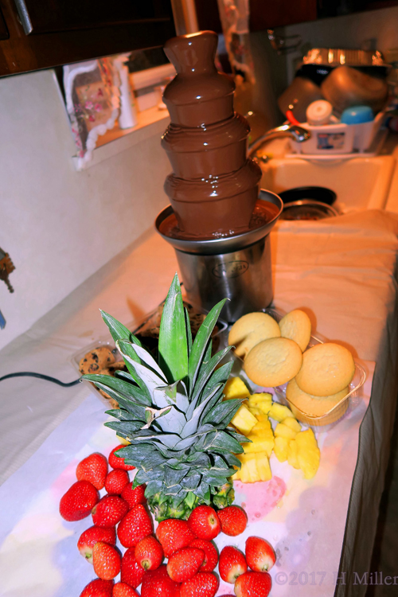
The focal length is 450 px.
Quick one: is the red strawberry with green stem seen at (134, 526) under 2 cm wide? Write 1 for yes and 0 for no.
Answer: 0
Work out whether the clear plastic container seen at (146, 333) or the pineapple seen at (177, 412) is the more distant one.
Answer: The clear plastic container is more distant.
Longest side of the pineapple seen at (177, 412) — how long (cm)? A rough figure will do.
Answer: Best guess, 18 cm.
